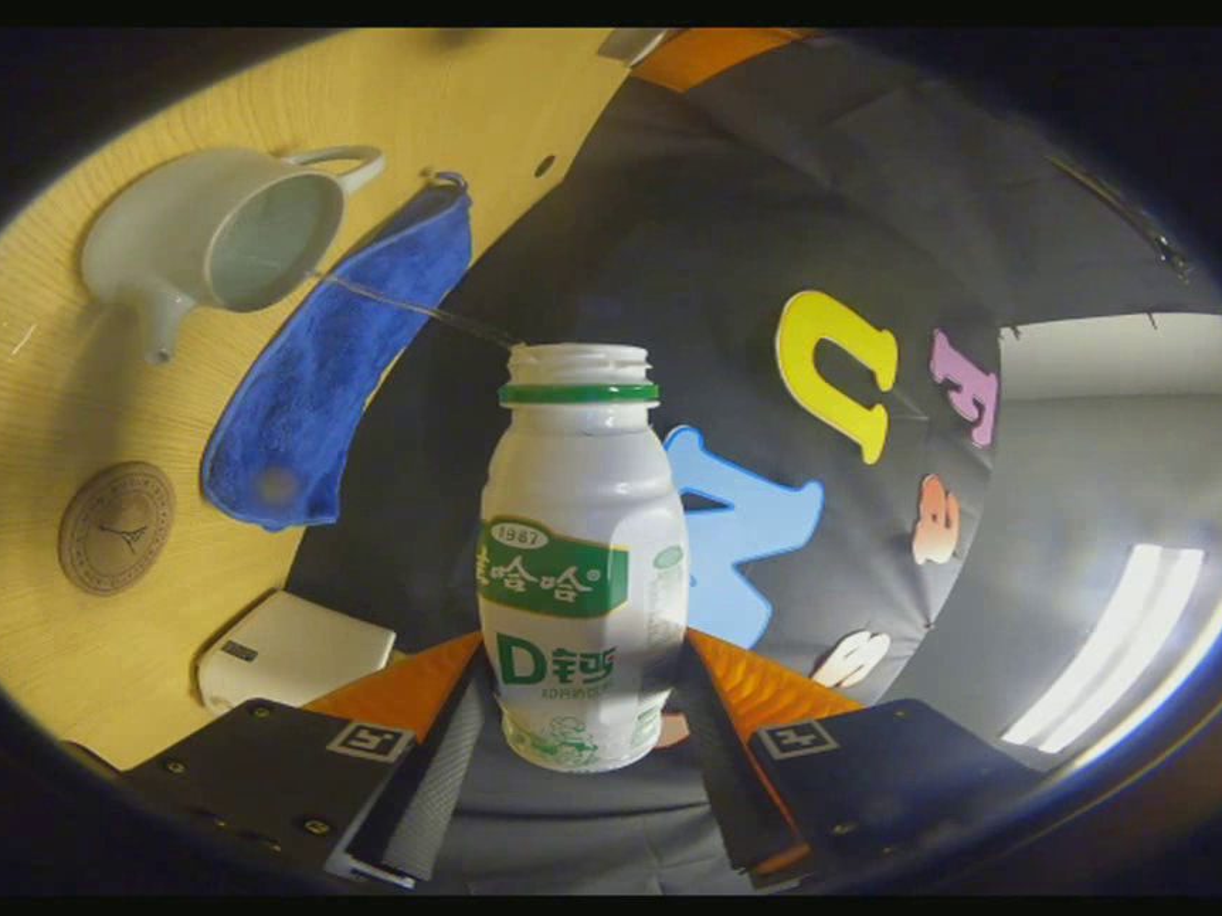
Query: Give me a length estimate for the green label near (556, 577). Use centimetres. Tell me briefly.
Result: From one end to the other, the green label near (556, 577) is roughly 4.0 centimeters.
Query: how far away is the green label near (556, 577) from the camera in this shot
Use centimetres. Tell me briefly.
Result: In camera coordinates, the green label near (556, 577) has a depth of 10.0 centimeters.
